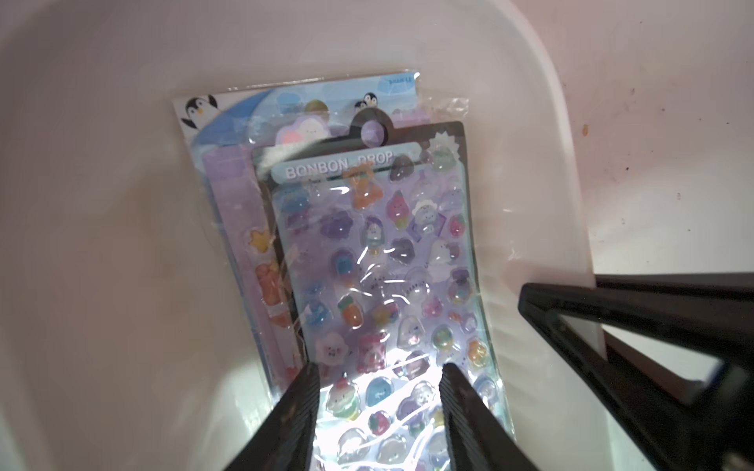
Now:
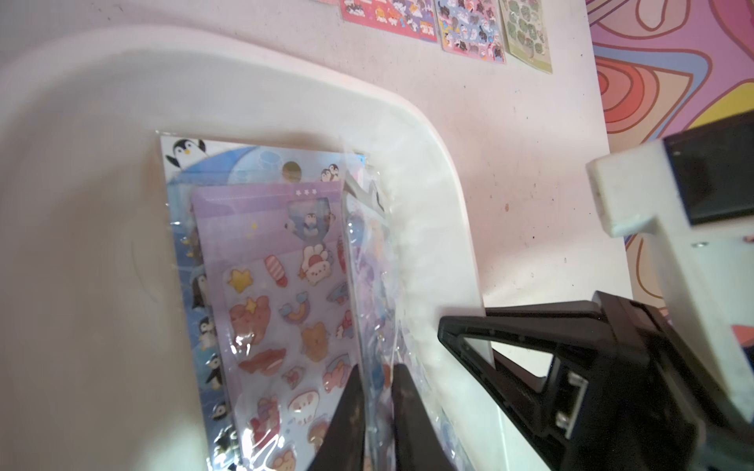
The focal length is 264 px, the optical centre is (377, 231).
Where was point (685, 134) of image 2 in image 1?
moved
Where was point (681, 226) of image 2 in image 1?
out of view
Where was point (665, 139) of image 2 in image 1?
out of view
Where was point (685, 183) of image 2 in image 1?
out of view
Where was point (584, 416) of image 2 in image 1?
moved
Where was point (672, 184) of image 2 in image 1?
out of view
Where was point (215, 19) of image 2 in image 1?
out of view
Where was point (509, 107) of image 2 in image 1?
out of view
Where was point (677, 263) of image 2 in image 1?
out of view
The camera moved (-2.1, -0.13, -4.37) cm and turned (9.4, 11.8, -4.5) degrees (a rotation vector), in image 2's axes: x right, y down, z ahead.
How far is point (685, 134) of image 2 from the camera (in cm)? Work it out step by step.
In image 1: it moved, so can't triangulate
Depth: about 9.2 cm
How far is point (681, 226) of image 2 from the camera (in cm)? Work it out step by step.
In image 1: out of view, so can't triangulate
Depth: about 9.1 cm
